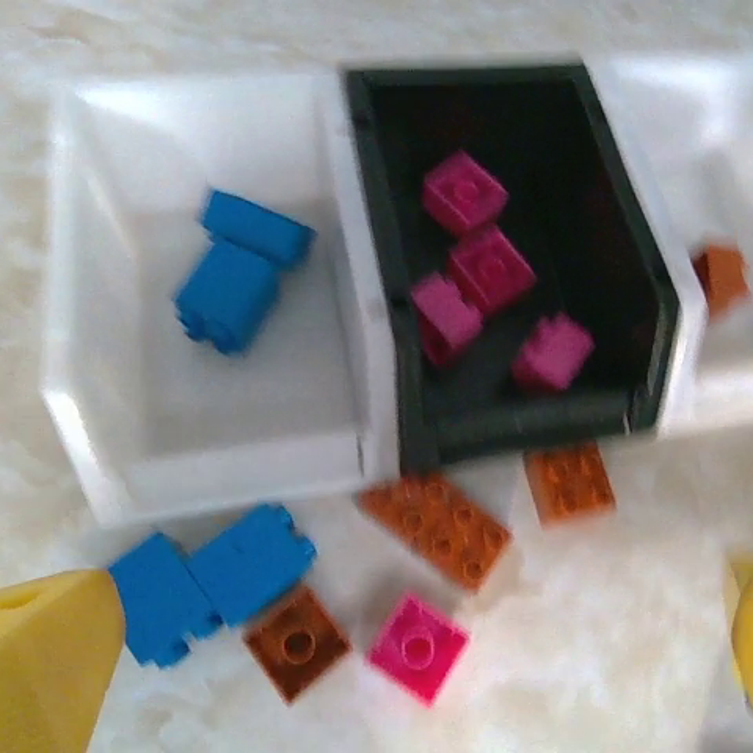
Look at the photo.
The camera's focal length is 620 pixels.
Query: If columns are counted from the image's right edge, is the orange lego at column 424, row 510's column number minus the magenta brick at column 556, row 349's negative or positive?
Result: Positive
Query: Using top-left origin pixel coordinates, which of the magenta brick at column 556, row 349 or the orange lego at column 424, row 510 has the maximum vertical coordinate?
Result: The orange lego
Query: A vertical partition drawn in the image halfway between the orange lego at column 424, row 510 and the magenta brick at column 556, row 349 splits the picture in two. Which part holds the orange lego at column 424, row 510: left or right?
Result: Left
